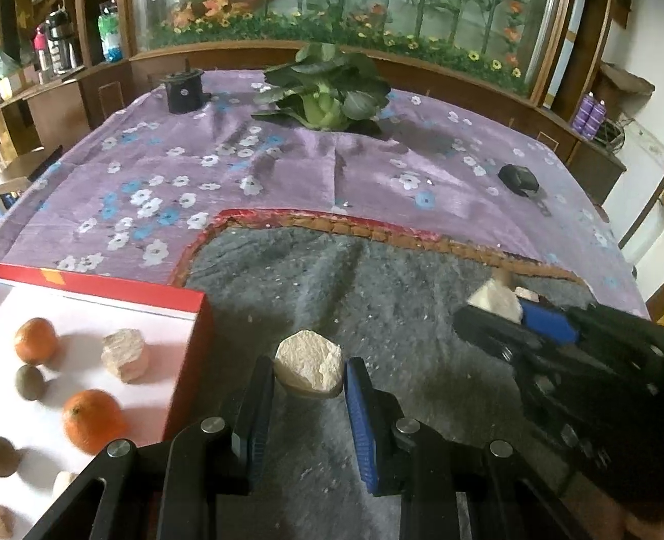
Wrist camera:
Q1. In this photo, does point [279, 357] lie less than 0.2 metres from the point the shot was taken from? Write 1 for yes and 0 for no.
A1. 1

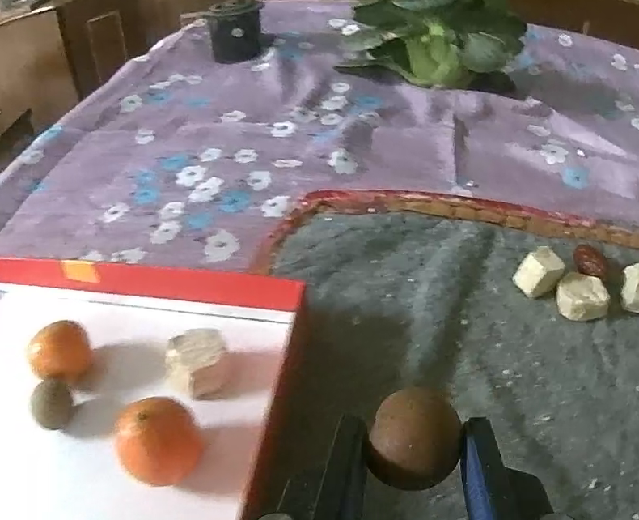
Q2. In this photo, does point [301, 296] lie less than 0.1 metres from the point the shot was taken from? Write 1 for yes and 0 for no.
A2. 0

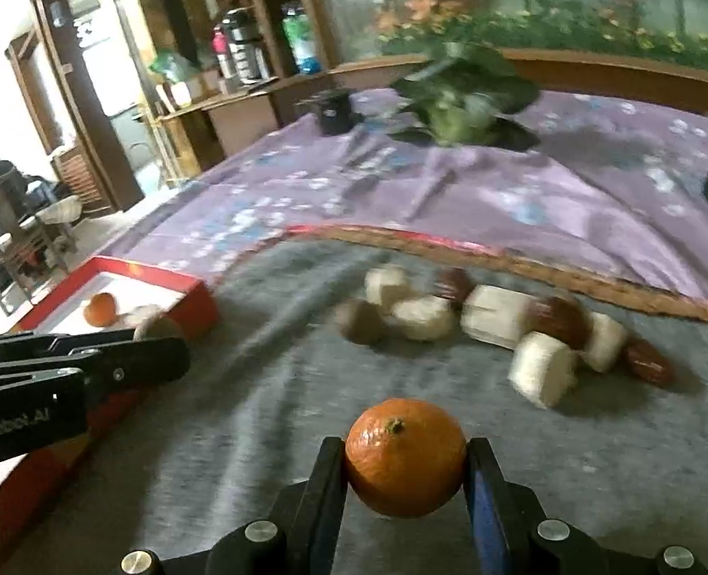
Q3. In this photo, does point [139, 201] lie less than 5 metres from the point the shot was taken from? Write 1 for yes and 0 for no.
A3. 1

